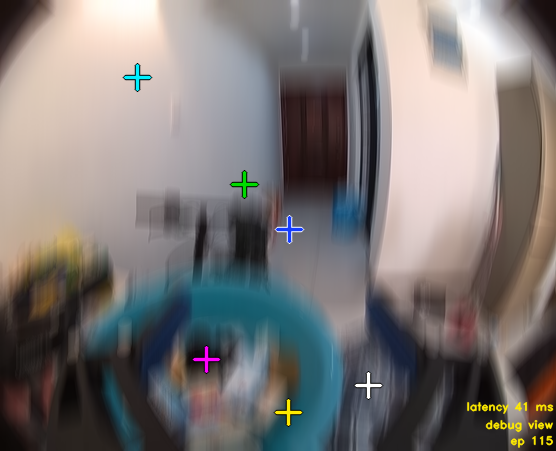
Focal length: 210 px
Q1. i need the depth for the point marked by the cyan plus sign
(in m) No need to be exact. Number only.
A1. 0.67

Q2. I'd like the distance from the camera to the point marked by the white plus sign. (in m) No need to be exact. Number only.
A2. 0.22

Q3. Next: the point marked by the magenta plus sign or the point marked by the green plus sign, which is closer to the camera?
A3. point marked by the magenta plus sign

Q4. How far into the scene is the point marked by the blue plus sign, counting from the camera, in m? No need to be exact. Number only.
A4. 2.64

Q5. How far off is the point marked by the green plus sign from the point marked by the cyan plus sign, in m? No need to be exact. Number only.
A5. 1.61

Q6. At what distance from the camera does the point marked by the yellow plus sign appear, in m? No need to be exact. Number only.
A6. 0.20

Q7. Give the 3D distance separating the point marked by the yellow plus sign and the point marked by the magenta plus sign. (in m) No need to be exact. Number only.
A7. 0.14

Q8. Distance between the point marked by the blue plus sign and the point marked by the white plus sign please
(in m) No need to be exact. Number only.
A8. 2.43

